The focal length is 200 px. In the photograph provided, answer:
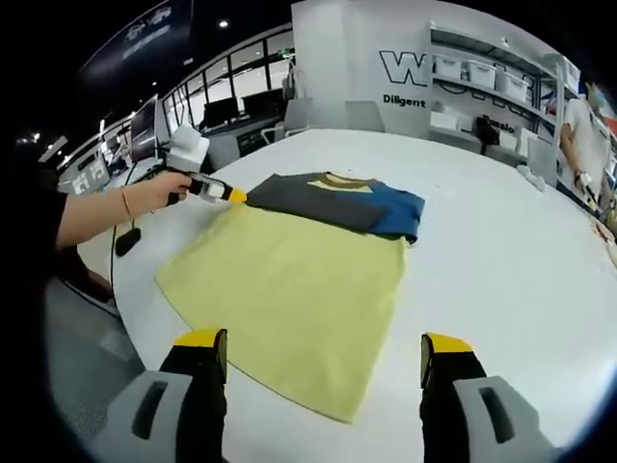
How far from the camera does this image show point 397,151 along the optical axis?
642mm

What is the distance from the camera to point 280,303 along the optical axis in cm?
22.8

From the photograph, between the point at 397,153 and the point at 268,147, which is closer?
the point at 397,153

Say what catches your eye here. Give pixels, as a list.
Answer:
- round white tabletop (501, 251)

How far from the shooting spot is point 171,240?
0.348 metres

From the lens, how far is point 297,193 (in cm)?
41.8

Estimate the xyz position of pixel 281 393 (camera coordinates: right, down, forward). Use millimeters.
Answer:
(-35, 140, 149)

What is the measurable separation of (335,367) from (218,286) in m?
0.185

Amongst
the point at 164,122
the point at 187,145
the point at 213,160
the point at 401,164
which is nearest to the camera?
the point at 187,145

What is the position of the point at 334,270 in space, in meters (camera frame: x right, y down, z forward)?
(0.018, 0.037, 0.259)

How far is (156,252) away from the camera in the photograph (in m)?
0.323

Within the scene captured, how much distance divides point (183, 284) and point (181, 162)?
19.4 centimetres

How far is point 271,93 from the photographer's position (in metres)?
2.621

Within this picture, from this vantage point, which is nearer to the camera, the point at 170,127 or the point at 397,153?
the point at 397,153

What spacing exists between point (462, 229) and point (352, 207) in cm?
20.9

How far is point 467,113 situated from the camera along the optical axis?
155.4cm

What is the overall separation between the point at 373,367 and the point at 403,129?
2.658 metres

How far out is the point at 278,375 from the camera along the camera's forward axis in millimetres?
162
